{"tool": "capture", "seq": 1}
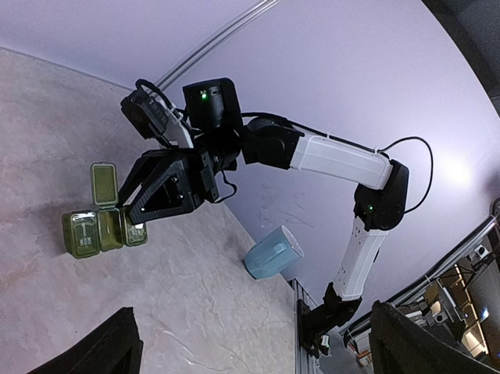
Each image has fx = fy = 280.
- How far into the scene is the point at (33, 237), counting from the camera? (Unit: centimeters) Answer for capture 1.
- 18.9 centimeters
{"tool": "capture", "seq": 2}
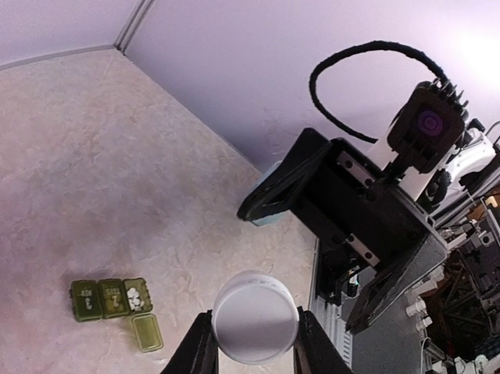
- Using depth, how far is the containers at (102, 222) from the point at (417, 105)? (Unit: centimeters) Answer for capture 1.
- 85.4 centimeters
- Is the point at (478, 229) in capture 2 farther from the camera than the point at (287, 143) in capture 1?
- yes
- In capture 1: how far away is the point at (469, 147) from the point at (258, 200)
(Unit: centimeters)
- 72.5 centimeters
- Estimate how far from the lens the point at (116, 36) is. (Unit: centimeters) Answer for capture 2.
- 61.7 centimeters
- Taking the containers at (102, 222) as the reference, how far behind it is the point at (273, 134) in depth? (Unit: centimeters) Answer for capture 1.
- 13.7 centimeters
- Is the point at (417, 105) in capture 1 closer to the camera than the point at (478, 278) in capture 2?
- yes
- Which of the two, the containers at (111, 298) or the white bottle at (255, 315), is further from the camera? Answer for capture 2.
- the containers
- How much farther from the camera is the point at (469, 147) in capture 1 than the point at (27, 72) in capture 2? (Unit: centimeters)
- 34.3 centimeters
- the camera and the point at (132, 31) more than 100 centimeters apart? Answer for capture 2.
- no
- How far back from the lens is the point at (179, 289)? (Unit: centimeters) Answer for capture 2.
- 33.0 centimeters
